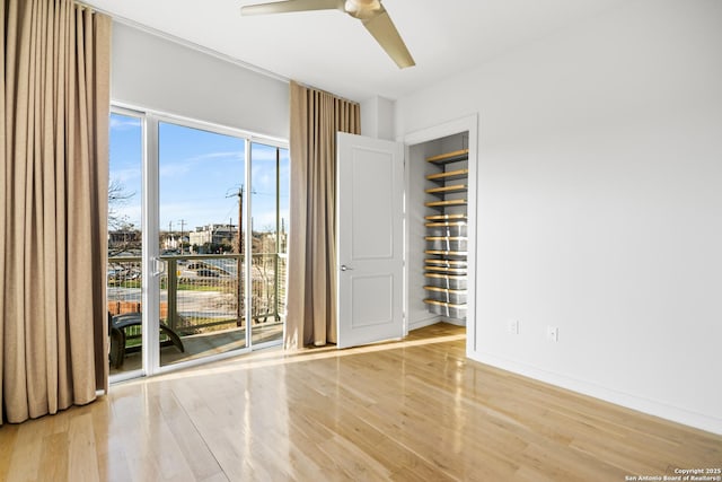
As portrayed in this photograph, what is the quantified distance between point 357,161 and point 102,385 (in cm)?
284

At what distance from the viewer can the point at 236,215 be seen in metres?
3.40

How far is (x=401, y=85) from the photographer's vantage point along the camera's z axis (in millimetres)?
3734

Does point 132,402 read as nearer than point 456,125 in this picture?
Yes

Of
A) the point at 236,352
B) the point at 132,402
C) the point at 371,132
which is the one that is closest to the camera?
the point at 132,402

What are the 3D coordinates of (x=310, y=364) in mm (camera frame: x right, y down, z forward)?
(-452, 1108, 3199)

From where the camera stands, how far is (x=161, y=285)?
2.97 metres

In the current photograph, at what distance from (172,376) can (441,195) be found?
357 centimetres

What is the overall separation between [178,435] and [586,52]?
3.70m

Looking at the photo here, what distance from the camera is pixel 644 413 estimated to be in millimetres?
2311

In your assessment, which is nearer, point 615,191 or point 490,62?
point 615,191

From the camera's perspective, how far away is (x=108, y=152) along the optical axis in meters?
2.49

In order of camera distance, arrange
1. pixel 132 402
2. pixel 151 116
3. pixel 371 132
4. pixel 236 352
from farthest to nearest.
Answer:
pixel 371 132, pixel 236 352, pixel 151 116, pixel 132 402

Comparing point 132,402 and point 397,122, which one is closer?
point 132,402

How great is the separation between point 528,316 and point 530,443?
119cm

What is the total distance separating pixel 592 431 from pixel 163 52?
4020 mm

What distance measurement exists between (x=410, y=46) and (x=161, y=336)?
3.23 m

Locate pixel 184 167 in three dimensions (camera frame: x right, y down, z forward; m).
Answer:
(-1.54, -0.64, 3.09)

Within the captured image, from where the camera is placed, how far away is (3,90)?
209 cm

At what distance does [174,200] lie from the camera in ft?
9.91

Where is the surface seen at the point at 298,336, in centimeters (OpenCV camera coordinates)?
(-64, 98, 363)

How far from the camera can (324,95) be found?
3795 mm

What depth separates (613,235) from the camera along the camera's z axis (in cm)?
249
